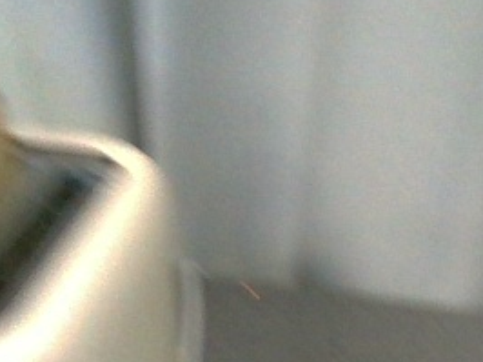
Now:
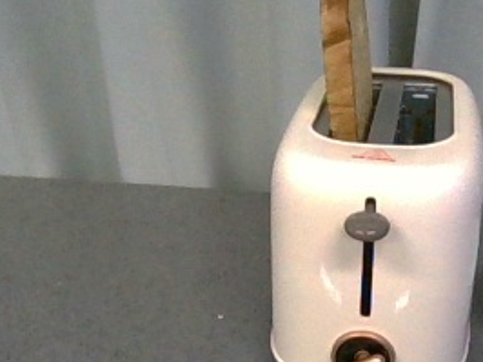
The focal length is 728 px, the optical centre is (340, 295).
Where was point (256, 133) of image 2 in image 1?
out of view
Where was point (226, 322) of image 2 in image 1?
out of view
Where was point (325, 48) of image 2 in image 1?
out of view
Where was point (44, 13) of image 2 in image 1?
out of view
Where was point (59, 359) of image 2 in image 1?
out of view
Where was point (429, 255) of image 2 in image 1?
out of view
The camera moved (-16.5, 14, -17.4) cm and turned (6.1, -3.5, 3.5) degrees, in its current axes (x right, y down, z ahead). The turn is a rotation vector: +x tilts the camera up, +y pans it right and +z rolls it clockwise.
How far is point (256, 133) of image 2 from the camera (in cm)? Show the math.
Match in image 1: out of view, so can't triangulate
Estimated depth ~ 72.9 cm
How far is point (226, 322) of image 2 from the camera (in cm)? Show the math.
Match in image 1: out of view, so can't triangulate
Estimated depth ~ 55.1 cm
